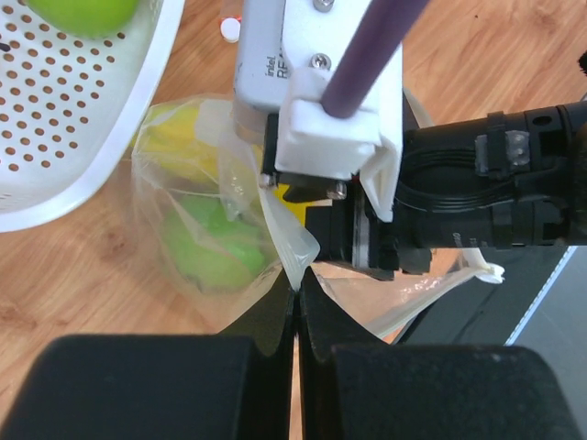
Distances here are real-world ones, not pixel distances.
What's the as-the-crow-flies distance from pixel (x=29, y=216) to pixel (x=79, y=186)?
Roughly 1.2 inches
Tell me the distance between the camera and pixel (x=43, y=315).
Roughly 10.9 inches
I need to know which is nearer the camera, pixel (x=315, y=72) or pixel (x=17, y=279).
Pixel (x=315, y=72)
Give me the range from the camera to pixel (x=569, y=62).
Roughly 18.0 inches
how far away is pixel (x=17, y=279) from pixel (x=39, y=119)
Roughly 4.8 inches
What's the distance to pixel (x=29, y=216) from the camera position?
Roughly 7.8 inches
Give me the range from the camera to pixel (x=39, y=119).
Roughly 10.5 inches
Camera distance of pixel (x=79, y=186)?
Roughly 8.1 inches
